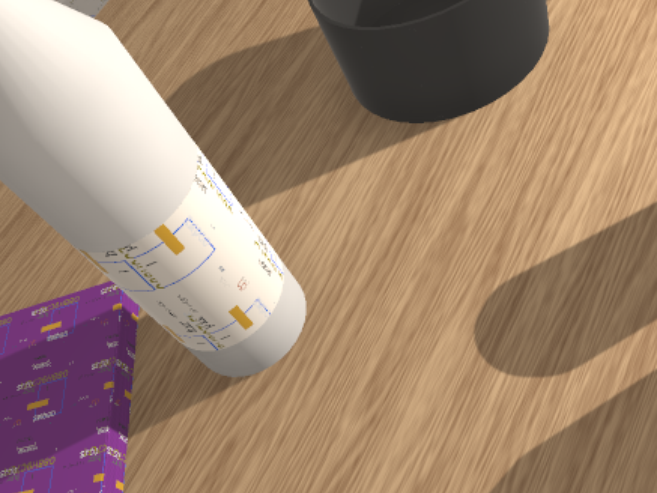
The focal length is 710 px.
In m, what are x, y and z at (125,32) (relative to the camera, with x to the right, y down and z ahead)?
(-0.233, -0.245, 0.805)

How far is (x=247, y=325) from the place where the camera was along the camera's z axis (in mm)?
438

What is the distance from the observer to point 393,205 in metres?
0.517

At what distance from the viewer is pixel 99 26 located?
1.065 ft

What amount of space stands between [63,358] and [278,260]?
0.611 feet

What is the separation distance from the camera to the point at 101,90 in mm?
308

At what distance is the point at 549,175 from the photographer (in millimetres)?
484

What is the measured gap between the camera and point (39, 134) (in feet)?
0.982

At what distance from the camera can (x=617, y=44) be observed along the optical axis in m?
0.528

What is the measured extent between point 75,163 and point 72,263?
319mm

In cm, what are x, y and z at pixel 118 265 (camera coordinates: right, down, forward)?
(-11.2, 1.0, 37.3)

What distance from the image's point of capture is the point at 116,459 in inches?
18.25

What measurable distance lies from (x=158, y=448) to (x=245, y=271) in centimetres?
14.7

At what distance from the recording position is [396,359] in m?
0.445

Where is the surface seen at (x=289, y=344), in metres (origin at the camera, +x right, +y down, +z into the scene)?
(-0.027, 0.066, 0.475)
